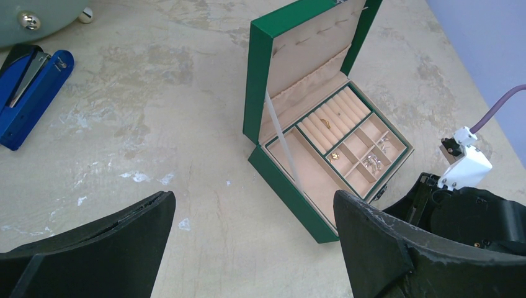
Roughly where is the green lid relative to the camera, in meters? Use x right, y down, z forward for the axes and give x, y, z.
(0.014, -0.122, 0.248)
